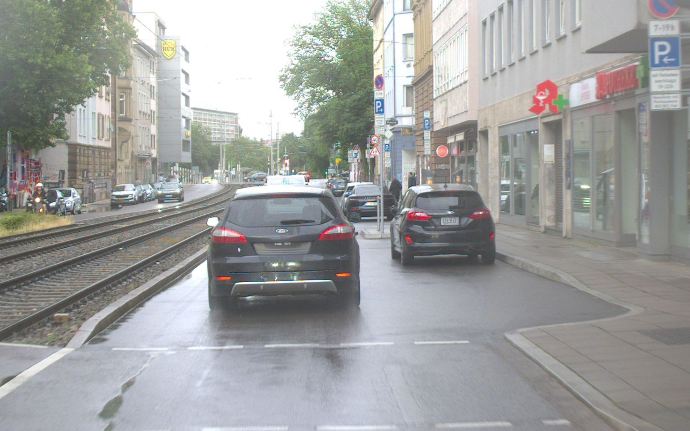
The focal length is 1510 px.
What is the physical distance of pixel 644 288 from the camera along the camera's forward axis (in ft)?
65.4

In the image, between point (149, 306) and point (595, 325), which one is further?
point (149, 306)

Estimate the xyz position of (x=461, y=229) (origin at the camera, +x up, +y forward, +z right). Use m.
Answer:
(-0.25, 26.83, 2.07)

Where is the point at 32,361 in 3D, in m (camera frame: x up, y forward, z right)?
(-1.21, 12.60, -2.61)

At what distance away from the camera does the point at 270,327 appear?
16.6m

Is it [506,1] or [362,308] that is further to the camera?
[506,1]

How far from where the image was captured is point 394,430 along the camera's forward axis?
29.8ft

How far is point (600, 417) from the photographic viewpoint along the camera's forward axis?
942 centimetres

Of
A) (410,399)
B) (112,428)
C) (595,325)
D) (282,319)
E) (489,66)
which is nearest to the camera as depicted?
(112,428)

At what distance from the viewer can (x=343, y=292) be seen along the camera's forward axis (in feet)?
55.4

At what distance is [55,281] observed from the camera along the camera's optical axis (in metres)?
24.9

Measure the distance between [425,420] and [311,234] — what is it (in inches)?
292

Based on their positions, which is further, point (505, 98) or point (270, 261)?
point (505, 98)

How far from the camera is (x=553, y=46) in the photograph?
3812cm

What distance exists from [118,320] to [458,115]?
44.0 meters

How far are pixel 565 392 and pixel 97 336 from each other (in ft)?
18.3

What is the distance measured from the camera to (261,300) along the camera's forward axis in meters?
16.9

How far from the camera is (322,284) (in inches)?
659

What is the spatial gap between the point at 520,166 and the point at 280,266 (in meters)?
30.1

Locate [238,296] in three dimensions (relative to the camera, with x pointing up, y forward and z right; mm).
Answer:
(-894, 16786, -1177)

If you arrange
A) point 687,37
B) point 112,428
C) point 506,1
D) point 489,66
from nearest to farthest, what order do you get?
point 112,428 → point 687,37 → point 506,1 → point 489,66

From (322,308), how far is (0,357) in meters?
5.43

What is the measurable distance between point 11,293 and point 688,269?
9.79 meters
